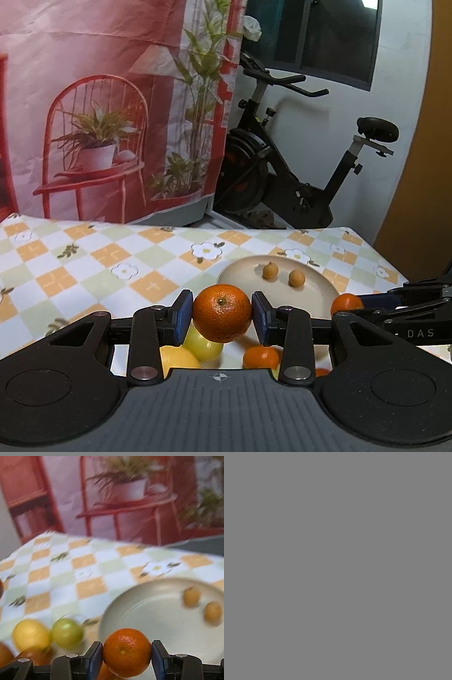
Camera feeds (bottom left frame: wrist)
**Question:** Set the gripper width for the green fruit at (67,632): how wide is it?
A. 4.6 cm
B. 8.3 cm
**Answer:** A. 4.6 cm

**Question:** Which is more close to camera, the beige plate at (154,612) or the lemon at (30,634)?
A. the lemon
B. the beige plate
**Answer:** A. the lemon

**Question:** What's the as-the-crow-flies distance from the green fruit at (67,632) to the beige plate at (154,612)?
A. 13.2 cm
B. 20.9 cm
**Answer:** A. 13.2 cm

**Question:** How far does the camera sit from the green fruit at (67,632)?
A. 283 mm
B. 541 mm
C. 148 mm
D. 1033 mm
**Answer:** A. 283 mm

